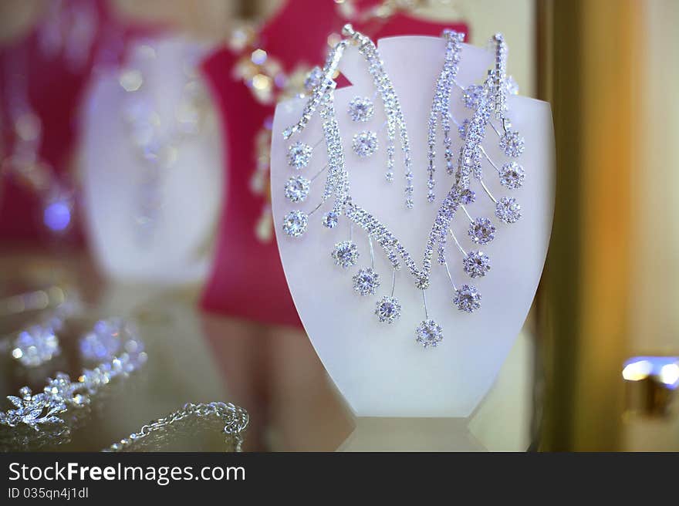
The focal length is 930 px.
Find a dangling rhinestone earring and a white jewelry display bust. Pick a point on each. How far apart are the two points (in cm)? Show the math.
Dangling rhinestone earring: at (388, 109), depth ≈ 45.0 cm
White jewelry display bust: at (351, 317), depth ≈ 45.6 cm
Difference across the image ≈ 10.3 cm
Depth difference = 45.6 - 45.0 = 0.6 cm
Straight-line distance = √(difference across the image² + depth difference²) = √(10.3² + 0.6²) = 10.3 cm
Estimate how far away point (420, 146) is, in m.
0.452
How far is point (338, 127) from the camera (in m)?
0.453
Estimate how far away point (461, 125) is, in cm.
45.0
